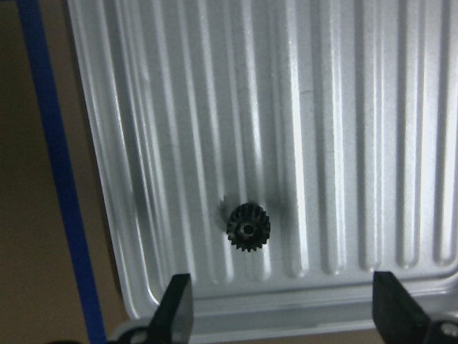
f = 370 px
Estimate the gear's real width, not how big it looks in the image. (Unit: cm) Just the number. 2.2
